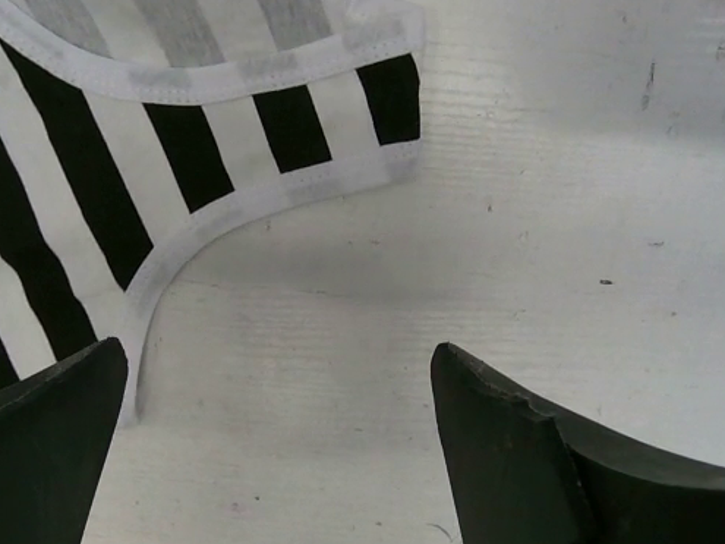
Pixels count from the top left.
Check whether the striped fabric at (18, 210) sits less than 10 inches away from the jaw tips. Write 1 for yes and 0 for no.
1

